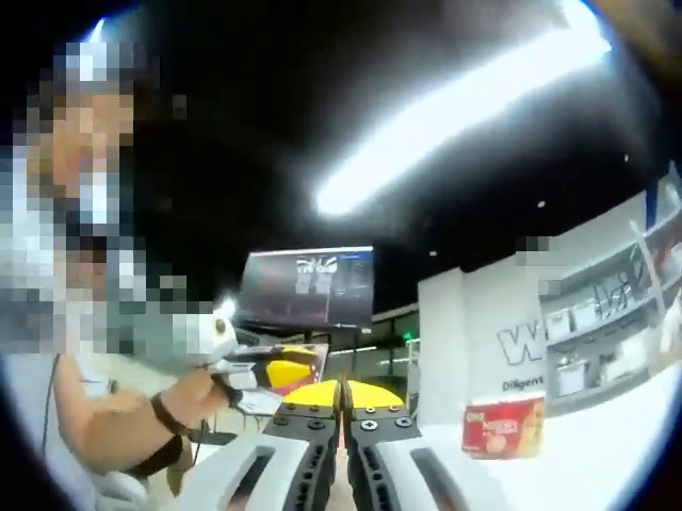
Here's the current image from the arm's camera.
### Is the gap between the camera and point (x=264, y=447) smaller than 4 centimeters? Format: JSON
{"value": false}

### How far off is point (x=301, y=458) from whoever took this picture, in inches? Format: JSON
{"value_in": 2.3}

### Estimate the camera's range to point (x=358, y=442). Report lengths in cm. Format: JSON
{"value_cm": 7.0}

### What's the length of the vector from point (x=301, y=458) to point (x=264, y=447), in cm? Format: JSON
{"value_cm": 1.4}

